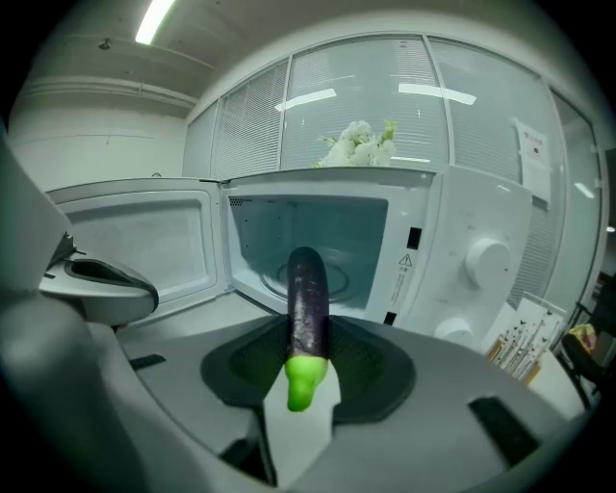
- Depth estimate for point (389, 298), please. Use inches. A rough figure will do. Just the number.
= 6
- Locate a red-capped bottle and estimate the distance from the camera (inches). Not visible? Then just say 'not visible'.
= not visible
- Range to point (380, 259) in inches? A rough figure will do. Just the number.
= 6
